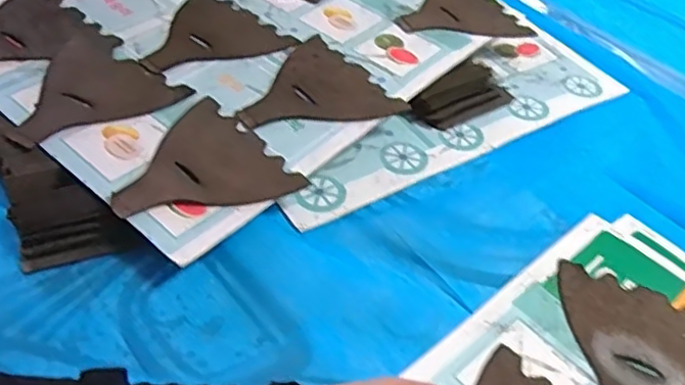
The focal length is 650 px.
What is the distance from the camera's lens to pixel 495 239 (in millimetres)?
491

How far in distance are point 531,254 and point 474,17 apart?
289 millimetres

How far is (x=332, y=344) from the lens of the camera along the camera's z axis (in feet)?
1.375

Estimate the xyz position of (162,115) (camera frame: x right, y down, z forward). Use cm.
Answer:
(-14.5, -6.1, 52.0)

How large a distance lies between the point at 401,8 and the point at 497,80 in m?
0.124

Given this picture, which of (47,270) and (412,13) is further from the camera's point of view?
(412,13)

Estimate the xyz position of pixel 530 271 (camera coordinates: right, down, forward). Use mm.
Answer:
(137, 58, 474)

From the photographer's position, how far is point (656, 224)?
1.730ft

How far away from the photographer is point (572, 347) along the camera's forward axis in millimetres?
433

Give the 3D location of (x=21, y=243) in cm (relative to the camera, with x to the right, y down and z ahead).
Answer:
(-21.7, 3.5, 44.0)

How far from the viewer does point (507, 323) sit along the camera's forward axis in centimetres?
44.3

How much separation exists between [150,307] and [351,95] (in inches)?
9.71

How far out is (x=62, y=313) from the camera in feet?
1.357

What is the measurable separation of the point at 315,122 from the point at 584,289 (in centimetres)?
24.4

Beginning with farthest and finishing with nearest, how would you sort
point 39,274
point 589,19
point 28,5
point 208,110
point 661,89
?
point 589,19 > point 661,89 > point 28,5 > point 208,110 > point 39,274

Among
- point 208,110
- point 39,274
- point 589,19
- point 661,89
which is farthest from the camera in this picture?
point 589,19

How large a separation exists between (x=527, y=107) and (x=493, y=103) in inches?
1.32

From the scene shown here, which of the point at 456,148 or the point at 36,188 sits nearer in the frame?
the point at 36,188

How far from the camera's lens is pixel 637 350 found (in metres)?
0.429

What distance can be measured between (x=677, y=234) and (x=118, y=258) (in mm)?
431

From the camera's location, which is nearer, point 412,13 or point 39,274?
point 39,274

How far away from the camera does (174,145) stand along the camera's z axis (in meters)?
0.497

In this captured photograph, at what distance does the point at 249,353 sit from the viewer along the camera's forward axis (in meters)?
0.415
